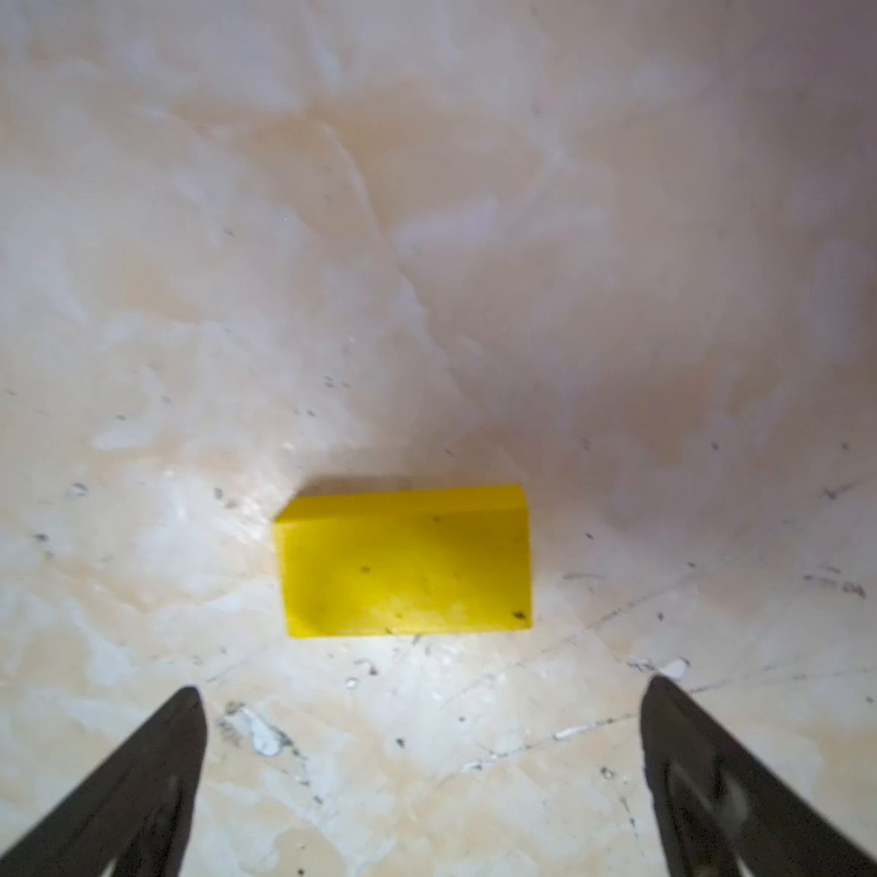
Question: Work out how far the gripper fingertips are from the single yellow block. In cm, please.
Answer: 3.3 cm

